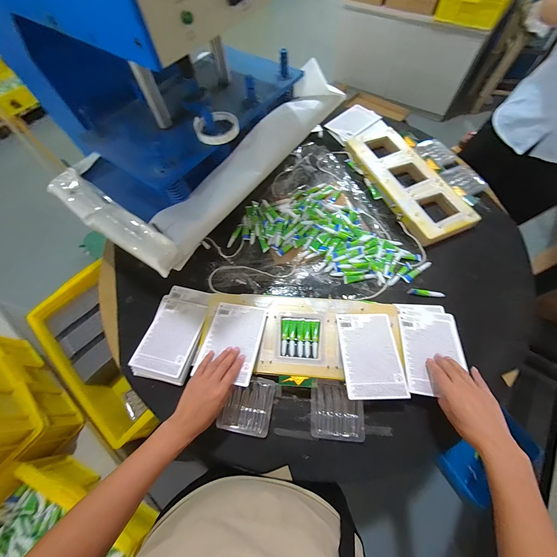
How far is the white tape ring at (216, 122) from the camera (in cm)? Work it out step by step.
Opposite edges: (193, 128), (240, 128)
Physical size ≈ 10.0 cm
Size in the image = 240 - 193 = 47 px
Focal length ≈ 250 px
Depth = focal length × physical size / size in the image = 250 × 10.0 / 47 = 53.2 cm
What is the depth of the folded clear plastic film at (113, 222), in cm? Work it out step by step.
Opposite edges: (55, 178), (174, 266)
Physical size ≈ 32.6 cm
Size in the image = √((174 - 55)² + (266 - 178)²) = 148 px
Depth = focal length × physical size / size in the image = 250 × 32.6 / 148 = 55.1 cm
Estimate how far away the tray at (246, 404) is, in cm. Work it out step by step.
Opposite edges: (259, 377), (246, 435)
Physical size ≈ 12.2 cm
Size in the image = √((259 - 246)² + (435 - 377)²) = 59 px
Depth = focal length × physical size / size in the image = 250 × 12.2 / 59 = 51.7 cm
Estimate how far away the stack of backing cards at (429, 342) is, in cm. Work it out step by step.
Opposite edges: (419, 305), (433, 396)
Physical size ≈ 19.3 cm
Size in the image = √((433 - 419)² + (396 - 305)²) = 92 px
Depth = focal length × physical size / size in the image = 250 × 19.3 / 92 = 52.4 cm
